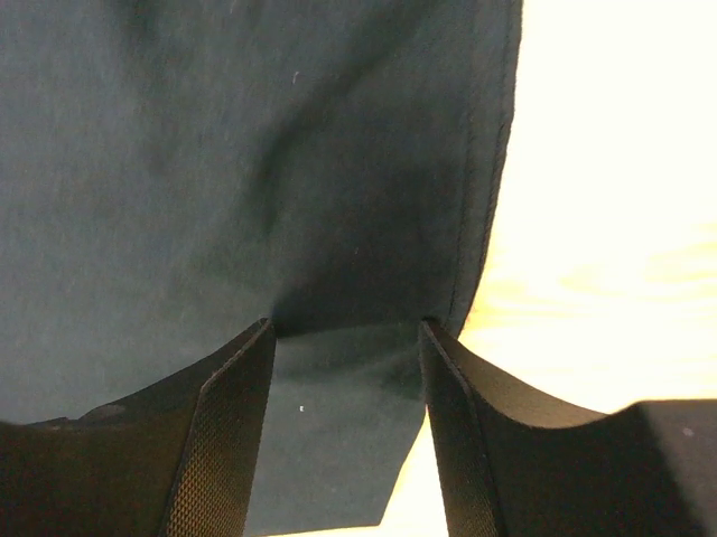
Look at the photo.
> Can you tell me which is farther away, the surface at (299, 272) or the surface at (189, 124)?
the surface at (299, 272)
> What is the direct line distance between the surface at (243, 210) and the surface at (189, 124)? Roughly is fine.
3 cm
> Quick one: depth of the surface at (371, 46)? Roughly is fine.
10 cm
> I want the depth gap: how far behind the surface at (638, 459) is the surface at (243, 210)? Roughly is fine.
9 cm
